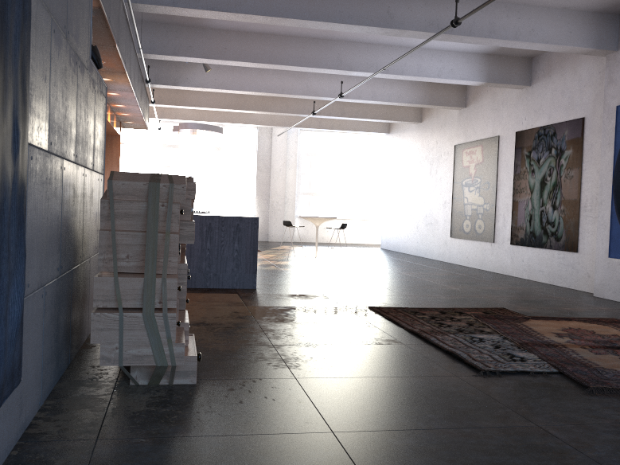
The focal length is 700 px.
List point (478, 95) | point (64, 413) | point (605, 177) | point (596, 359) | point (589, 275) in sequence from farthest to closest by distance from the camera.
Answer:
1. point (478, 95)
2. point (589, 275)
3. point (605, 177)
4. point (596, 359)
5. point (64, 413)

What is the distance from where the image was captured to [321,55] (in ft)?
38.9

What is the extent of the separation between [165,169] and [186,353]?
62.1 feet

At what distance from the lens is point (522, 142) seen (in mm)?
12818

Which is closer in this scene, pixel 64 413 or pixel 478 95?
pixel 64 413

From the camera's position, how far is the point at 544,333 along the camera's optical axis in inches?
254

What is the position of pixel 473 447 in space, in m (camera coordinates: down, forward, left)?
(1.01, 3.29, -0.77)

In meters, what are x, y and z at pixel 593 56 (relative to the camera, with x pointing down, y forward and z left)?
(-2.69, 10.68, -4.34)

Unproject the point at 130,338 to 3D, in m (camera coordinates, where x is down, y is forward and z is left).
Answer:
(0.60, 4.00, 1.01)

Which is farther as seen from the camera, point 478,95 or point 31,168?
point 478,95

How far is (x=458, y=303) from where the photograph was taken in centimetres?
865

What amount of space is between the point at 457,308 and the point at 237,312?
2579 mm

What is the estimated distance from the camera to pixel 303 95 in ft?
48.5

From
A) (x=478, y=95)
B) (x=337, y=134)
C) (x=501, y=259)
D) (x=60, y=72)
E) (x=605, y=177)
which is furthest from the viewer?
(x=337, y=134)

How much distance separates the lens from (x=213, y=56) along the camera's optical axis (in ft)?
37.8

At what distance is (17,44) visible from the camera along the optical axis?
2753mm

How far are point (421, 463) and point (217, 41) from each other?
9.63 m

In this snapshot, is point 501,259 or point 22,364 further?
point 501,259

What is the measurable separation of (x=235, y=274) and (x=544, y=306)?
13.1 ft

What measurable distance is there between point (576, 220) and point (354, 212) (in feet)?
44.0

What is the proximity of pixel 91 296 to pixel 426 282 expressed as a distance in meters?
6.51

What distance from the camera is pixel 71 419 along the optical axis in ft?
11.6

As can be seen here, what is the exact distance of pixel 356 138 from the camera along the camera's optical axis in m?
24.0
